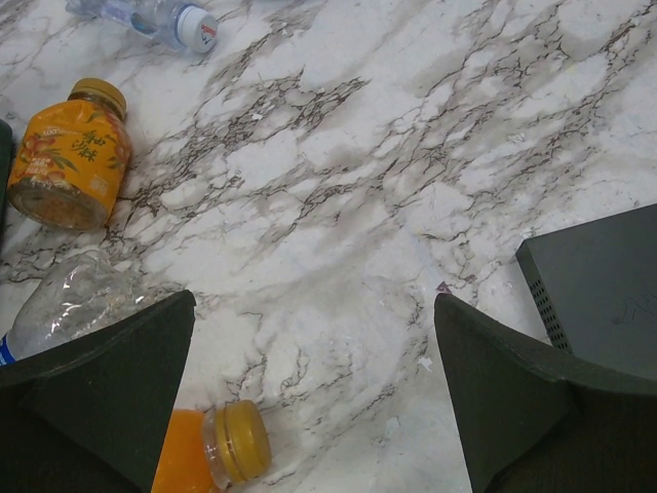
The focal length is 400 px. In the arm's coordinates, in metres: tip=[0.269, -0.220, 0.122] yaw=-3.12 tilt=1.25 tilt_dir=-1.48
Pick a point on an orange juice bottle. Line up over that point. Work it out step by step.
Orange juice bottle: at (216, 451)
Where the gripper would land: (354, 345)
Offset right in the picture: about -0.066 m
Offset up in the picture: about -0.058 m
Picture right, in the arm's axes = (cos(yaw), sin(yaw)) = (cos(-3.12), sin(-3.12)) = (-1.000, -0.022)
Picture up, in the arm's axes = (-sin(yaw), cos(yaw)) = (0.022, -1.000)
Move = offset right * picture right + offset up * picture up = -0.066 * (-1.000, -0.022) + (-0.058) * (0.022, -1.000) = (0.065, 0.059) m
Goal = tip + move = (0.269, -0.220) + (0.065, 0.059) = (0.334, -0.161) m
Length of the move = sqrt(0.065^2 + 0.059^2) = 0.088 m
Lined up before moving (within 0.02 m)? 0.088 >= 0.02, so no
